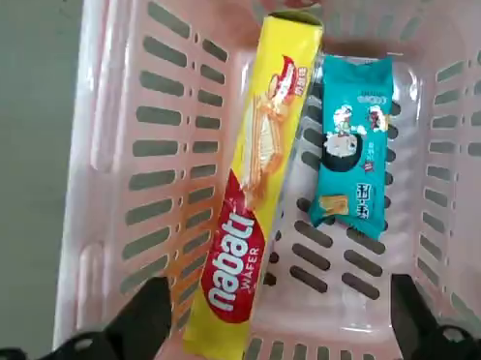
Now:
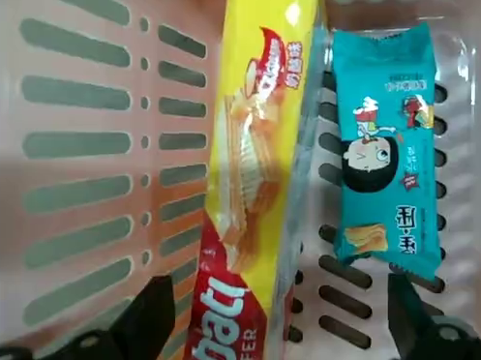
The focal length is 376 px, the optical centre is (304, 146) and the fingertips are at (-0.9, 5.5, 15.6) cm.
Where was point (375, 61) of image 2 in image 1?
[352, 80]
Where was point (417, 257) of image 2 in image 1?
[368, 223]
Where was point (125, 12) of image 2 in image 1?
[188, 29]
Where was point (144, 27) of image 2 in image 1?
[196, 40]
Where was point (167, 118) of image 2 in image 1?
[201, 105]
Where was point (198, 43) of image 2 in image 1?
[224, 51]
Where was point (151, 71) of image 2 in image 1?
[196, 70]
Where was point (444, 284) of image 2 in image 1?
[385, 248]
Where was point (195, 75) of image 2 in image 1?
[219, 75]
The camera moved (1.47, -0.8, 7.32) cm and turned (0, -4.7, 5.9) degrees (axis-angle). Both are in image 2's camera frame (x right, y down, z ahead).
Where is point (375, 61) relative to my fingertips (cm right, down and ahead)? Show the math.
In image 1: (352, 80)
Lens distortion: small
With the camera's turn undone = (352, 80) rotated by (0, 4.7, -5.9) degrees = (377, 73)
Shift in y = 73 − 61 = 12 px
Pixels from centre = 73 − 146 = -73 px
Depth = (focal length × move down − pixels from centre × move ahead) / shift = (376 × (-0.8) − (-73) × 7.32) / 12 = (-300.8 − (-534.36)) / 12 = 233.56 / 12 = 19.5 cm
Right of the camera = (x − centre x) × depth / focal length = (375 − 304) × 19.5 / 376 = 3.7 cm
Down from the camera = (y − centre y) × depth / focal length = (61 − 146) × 19.5 / 376 = -4.4 cm
From the fingertips = (right, down, depth) − fingertips = (3.7, -4.4, 19.5) − (-0.9, 5.5, 15.6) = (4.6, -9.9, 3.9) cm
Between the fingers? no
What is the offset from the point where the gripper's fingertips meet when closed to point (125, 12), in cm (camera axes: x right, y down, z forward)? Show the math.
In image 1: (188, 29)
Lens distortion: small
With the camera's turn undone = (188, 29) rotated by (0, 4.7, -5.9) degrees = (210, 42)
Shift in x = 210 − 125 = 85 px
Pixels from centre = 210 − 304 = -94 px
Depth = (focal length × move right − pixels from centre × move ahead) / shift = (376 × 1.47 − (-94) × 7.32) / 85 = (552.72 − (-688.08)) / 85 = 1240.8 / 85 = 14.6 cm
Right of the camera = (x − centre x) × depth / focal length = (125 − 304) × 14.6 / 376 = -7.0 cm
Down from the camera = (y − centre y) × depth / focal length = (12 − 146) × 14.6 / 376 = -5.2 cm
From the fingertips = (right, down, depth) − fingertips = (-7.0, -5.2, 14.6) − (-0.9, 5.5, 15.6) = (-6.1, -10.7, -1.0) cm
Between the fingers? no
